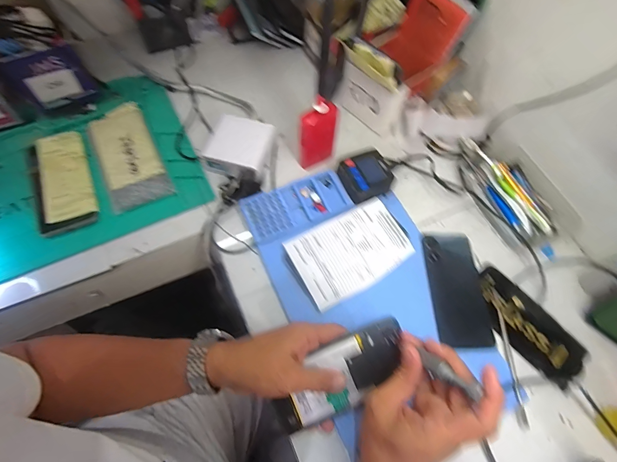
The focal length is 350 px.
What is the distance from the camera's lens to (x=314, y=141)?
1.732 feet

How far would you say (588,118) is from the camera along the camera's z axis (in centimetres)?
46.3

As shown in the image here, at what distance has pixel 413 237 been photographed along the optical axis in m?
0.50

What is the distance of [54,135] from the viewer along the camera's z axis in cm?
54.2

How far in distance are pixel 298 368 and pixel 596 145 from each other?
47.7 centimetres

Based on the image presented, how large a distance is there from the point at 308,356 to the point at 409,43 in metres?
0.49

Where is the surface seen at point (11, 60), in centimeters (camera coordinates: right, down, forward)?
(-41.7, -23.9, 49.4)

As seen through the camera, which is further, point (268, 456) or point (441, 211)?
point (268, 456)

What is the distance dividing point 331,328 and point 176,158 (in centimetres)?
35.9

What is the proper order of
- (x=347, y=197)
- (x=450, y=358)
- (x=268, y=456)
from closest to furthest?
1. (x=450, y=358)
2. (x=347, y=197)
3. (x=268, y=456)

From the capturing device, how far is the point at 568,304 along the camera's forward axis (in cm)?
47.4

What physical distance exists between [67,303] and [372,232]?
443 mm

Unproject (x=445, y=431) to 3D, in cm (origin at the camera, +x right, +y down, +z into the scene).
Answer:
(11.1, 16.3, 28.5)

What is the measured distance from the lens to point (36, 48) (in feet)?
1.65

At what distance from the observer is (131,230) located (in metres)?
0.50

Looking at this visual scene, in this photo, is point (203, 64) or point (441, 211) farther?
point (203, 64)

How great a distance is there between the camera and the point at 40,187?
509 mm

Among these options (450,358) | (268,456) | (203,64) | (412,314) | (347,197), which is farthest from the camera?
(268,456)

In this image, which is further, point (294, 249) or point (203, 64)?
point (203, 64)

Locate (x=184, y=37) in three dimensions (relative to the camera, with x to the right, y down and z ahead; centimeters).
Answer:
(-22.7, -35.6, 64.7)

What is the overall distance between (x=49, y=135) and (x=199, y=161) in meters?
0.24

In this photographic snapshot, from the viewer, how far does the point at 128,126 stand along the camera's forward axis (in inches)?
21.66

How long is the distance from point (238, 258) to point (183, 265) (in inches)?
4.43
